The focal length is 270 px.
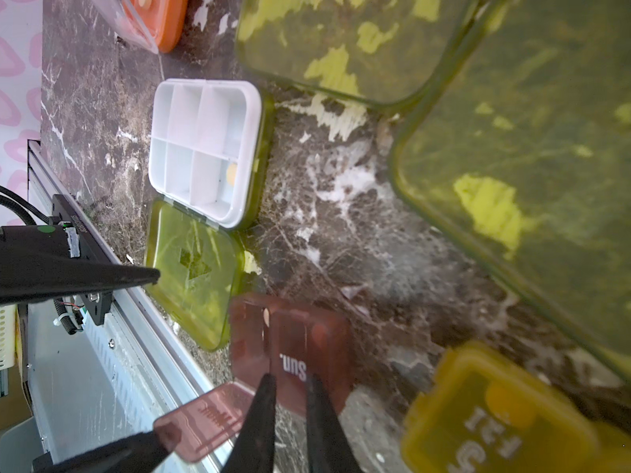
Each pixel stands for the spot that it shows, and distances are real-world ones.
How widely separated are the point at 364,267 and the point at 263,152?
0.228 ft

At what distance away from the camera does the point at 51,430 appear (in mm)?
445

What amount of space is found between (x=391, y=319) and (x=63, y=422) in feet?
1.938

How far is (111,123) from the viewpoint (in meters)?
0.235

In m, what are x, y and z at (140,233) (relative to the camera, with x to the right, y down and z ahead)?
(-0.153, -0.003, 0.216)

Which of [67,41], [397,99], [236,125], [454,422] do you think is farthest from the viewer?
[67,41]

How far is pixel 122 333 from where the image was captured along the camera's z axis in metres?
0.245

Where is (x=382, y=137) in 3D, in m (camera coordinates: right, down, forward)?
(0.025, -0.035, 0.104)

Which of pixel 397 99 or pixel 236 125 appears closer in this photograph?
pixel 397 99

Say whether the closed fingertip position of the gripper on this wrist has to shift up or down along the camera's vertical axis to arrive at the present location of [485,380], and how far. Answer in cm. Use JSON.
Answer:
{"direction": "up", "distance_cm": 1.7}

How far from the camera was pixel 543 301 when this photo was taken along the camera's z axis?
82 mm

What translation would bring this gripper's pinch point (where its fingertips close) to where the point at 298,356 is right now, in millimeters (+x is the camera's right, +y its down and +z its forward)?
(2, -7, 8)

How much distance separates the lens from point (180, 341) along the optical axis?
0.192m

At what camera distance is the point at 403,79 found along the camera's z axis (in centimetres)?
9.8

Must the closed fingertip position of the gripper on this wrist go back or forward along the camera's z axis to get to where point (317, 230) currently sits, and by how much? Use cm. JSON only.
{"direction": "forward", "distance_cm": 2.7}

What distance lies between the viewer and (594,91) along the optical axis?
0.075 meters

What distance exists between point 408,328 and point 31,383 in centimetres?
85.0

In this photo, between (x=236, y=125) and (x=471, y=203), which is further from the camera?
(x=236, y=125)

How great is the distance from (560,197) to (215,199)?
14.5 cm

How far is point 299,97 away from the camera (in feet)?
0.402

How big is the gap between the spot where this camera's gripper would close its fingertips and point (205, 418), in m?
0.037

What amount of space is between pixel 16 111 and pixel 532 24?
2.233 feet

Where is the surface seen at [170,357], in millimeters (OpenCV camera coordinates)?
(-116, 91, 201)

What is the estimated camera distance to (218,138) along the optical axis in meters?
0.132

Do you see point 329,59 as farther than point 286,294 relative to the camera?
No

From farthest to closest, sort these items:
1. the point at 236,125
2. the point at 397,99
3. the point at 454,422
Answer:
the point at 236,125 > the point at 397,99 > the point at 454,422

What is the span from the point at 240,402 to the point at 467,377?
0.088 m
